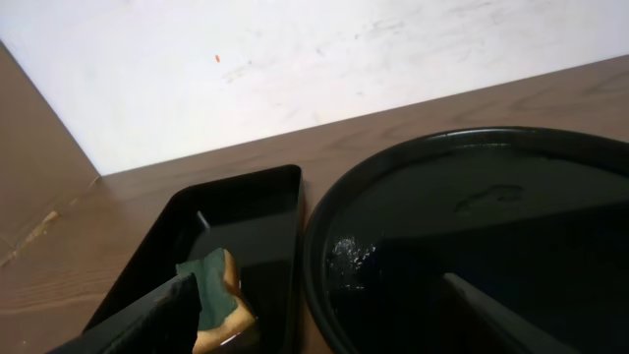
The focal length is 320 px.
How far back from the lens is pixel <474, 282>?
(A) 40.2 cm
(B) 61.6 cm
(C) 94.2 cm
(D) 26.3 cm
D
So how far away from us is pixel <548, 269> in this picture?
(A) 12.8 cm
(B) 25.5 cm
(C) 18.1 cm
B
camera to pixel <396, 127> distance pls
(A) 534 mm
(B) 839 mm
A
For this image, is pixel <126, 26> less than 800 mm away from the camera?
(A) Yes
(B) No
A
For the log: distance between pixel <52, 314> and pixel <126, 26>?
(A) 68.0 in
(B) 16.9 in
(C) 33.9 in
B
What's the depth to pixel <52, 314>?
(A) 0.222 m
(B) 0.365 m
B
